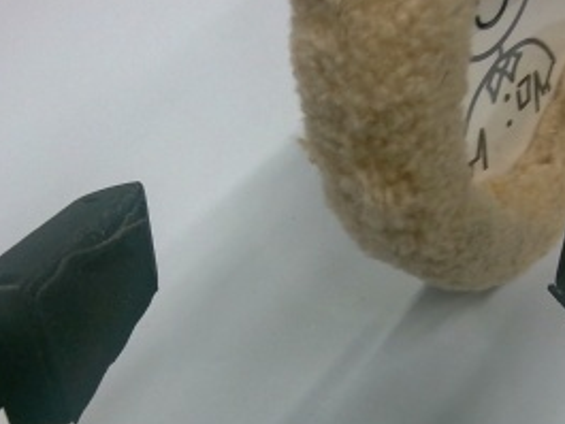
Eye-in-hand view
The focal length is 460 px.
Relative to the camera, the spot at (175, 337) sits at a depth of 152 millimetres.
Taking depth into account, the spot at (43, 35) and the spot at (450, 384) are 285 millimetres apart.
From the viewpoint of this photo, the spot at (165, 124) is 215 millimetres away.
